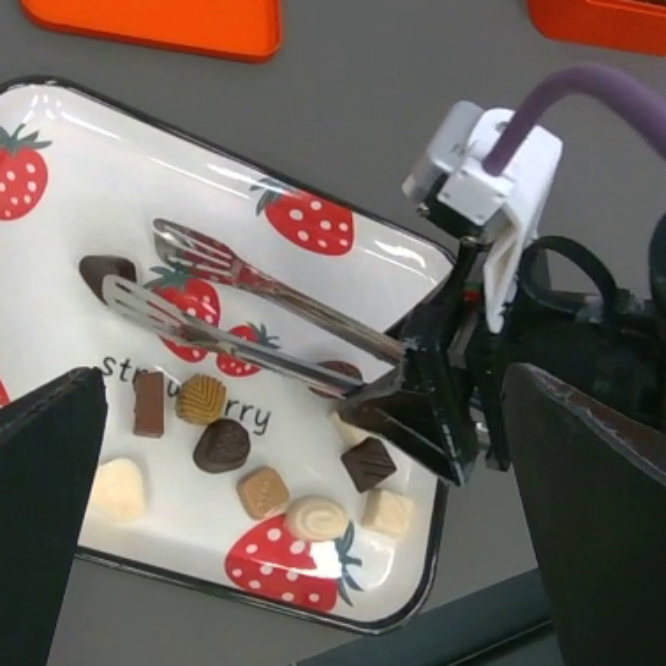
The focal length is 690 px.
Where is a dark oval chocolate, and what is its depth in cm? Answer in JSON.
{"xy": [224, 443], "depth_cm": 40.1}
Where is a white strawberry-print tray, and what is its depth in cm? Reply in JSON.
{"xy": [64, 177], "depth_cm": 42.7}
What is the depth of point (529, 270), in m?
0.29
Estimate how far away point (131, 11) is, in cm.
48.3
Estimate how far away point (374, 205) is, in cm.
50.8
